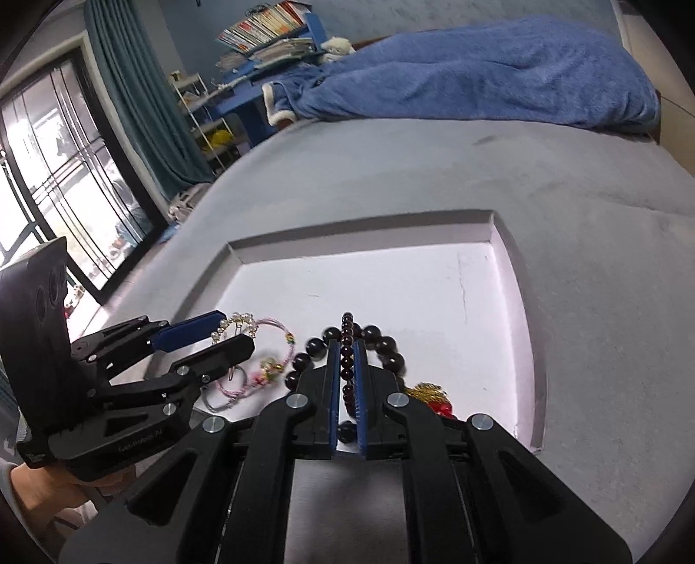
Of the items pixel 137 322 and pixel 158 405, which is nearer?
pixel 158 405

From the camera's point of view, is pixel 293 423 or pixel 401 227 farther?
pixel 401 227

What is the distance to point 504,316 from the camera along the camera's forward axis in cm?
16.5

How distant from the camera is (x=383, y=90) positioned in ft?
2.264

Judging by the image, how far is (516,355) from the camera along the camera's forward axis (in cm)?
14.1

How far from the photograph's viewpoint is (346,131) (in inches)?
27.16

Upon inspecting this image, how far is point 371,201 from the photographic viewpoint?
1.115ft

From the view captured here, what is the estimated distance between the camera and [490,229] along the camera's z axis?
0.679ft

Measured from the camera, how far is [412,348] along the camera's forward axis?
0.576ft

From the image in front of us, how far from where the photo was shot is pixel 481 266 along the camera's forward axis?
20.2 cm

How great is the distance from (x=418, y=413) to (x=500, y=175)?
14.30 inches

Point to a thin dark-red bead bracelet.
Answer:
(346, 347)

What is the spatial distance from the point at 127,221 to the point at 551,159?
2.398 meters

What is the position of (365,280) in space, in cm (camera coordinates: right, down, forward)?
(1.9, -0.3, 23.5)

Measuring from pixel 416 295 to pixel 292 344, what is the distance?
0.106m

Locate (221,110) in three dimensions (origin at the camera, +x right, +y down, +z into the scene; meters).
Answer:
(-0.766, -1.082, 1.278)

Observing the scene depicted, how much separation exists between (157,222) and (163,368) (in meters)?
2.078

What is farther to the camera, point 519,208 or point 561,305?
point 519,208
